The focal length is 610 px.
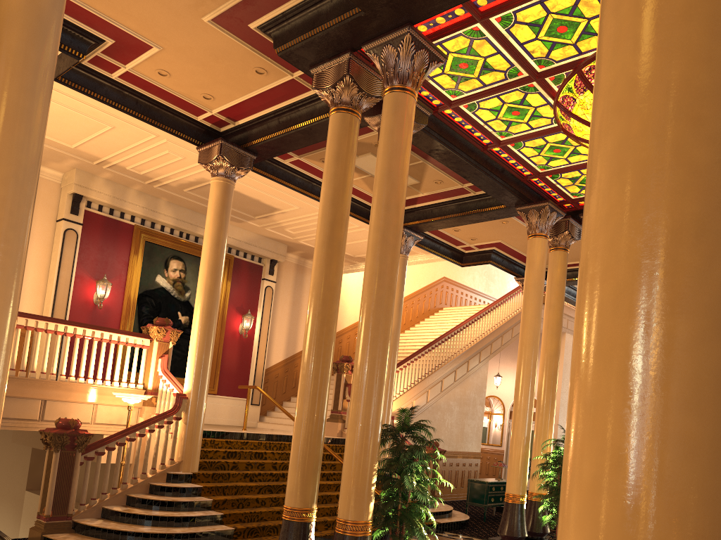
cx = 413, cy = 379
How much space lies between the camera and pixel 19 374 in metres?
8.46

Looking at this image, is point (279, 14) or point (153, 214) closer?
point (279, 14)

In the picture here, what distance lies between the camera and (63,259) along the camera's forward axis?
39.5 feet

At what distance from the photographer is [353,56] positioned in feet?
21.9

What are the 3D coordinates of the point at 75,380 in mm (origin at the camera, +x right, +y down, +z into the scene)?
(-6735, 37, 12381)

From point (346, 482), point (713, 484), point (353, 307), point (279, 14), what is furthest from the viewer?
point (353, 307)

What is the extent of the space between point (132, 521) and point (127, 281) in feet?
23.1

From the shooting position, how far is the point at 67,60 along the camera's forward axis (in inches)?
298

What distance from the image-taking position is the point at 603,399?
1.02 meters

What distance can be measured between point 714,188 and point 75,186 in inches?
530

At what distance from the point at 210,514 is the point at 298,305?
9.71 m

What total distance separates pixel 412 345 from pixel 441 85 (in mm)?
11368

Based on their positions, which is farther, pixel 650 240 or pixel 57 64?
pixel 57 64

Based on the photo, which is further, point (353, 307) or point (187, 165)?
point (353, 307)

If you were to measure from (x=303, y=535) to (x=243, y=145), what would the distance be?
6.17 m

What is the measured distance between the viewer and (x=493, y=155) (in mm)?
9444

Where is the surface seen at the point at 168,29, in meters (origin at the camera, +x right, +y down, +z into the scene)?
(-2.83, -4.04, 7.08)

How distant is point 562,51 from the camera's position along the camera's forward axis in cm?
682

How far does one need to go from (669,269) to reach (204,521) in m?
8.09

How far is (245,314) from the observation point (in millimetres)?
15217

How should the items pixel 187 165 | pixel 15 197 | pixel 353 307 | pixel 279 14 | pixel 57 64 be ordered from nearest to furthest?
pixel 15 197
pixel 279 14
pixel 57 64
pixel 187 165
pixel 353 307

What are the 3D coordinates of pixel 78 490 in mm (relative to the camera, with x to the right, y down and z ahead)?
(-6002, 2039, 11180)

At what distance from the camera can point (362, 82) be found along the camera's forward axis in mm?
6832
